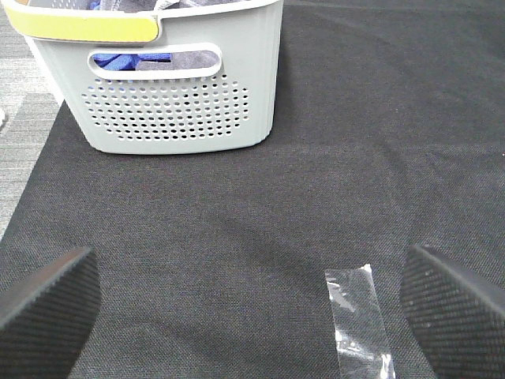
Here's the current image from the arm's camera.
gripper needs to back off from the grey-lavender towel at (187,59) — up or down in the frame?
down
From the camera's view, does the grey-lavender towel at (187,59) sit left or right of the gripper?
left
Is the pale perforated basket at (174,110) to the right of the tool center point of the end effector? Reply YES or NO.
NO
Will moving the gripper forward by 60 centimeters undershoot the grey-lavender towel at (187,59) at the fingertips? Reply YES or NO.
NO
